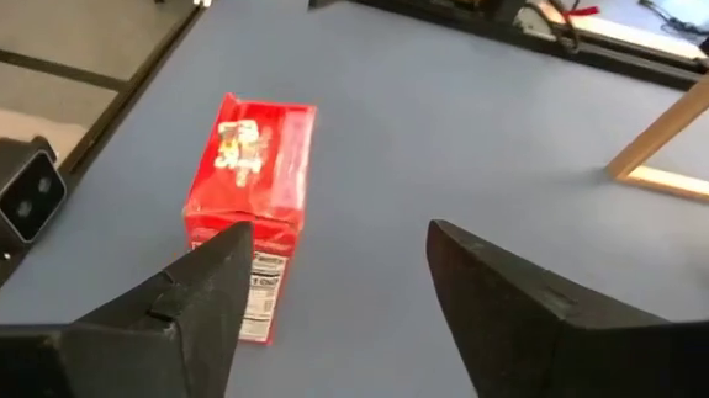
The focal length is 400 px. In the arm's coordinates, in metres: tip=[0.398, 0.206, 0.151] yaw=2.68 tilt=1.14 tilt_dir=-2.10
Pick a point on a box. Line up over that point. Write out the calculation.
Box: pixel (249, 195)
Going straight down, the gripper lands: below the image
Error right in the image ≈ -0.030 m
Error up in the image ≈ 0.034 m
Image right, in the arm's axes = (cos(yaw), sin(yaw)) = (cos(2.68), sin(2.68)) = (-0.895, 0.445)
Image up, in the arm's axes = (-sin(yaw), cos(yaw)) = (-0.445, -0.895)
Move = error right * image right + error up * image up = -0.030 * (-0.895, 0.445) + 0.034 * (-0.445, -0.895) = (0.012, -0.044) m
Goal = tip + move = (0.398, 0.206) + (0.012, -0.044) = (0.410, 0.162) m
Distance to move = sqrt(0.012^2 + (-0.044)^2) = 0.046 m
Lined up to begin with (within 0.02 m)? 0.046 >= 0.02, so no
